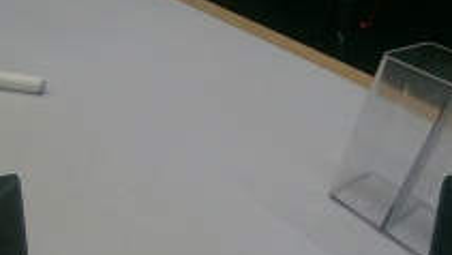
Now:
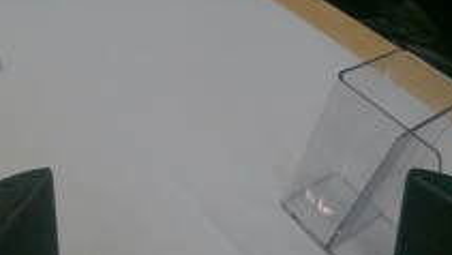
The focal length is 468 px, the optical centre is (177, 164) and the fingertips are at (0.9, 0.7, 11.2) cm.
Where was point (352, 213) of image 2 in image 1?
[397, 201]
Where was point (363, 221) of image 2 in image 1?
[409, 207]
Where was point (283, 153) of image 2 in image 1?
[320, 158]
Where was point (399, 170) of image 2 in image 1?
[443, 147]
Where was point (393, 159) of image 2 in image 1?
[434, 139]
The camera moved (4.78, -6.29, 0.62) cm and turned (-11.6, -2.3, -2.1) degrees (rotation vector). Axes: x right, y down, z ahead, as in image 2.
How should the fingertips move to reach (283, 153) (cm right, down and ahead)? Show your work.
In image 1: (320, 158)
Lens distortion: small
Without the rotation = (320, 158) rotated by (11.6, 2.3, 2.1) degrees = (346, 67)
Parallax in y = 67 − 153 = -86 px
Pixels from centre = 67 − 164 = -97 px
Depth = (focal length × move down − pixels from centre × move ahead) ÷ parallax = (468 × (-6.29) − (-97) × 0.62) ÷ (-86) = (-2943.72 − (-60.14)) ÷ (-86) = -2883.58 ÷ (-86) = 33.5 cm
Right of the camera = (x − centre x) × depth ÷ focal length = (283 − 177) × 33.5 ÷ 468 = 7.6 cm
Down from the camera = (y − centre y) × depth ÷ focal length = (153 − 164) × 33.5 ÷ 468 = -0.8 cm
From the fingertips = (right, down, depth) − fingertips = (7.6, -0.8, 33.5) − (0.9, 0.7, 11.2) = (6.7, -1.5, 22.3) cm
Between the fingers? no
